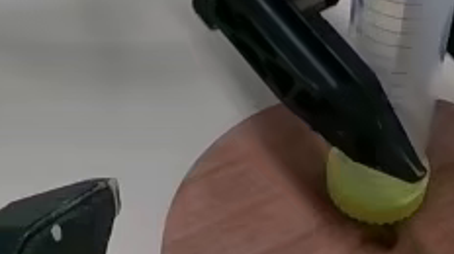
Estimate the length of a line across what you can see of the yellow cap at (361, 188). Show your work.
Physical size ≈ 3.1 cm
Endpoints: (327, 181), (421, 202)
Size in pixels = √((421 − 327)² + (202 − 181)²) = 96 px
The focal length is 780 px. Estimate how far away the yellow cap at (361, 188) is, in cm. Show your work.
Depth = focal length × physical size ÷ size in pixels = 780 × 3.1 ÷ 96 = 25.2 cm
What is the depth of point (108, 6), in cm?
35.0
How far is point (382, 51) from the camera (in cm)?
21.2
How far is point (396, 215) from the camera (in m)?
0.255
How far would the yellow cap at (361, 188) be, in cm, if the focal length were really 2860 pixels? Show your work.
Depth = focal length × physical size ÷ size in pixels = 2860 × 3.1 ÷ 96 = 92.4 cm
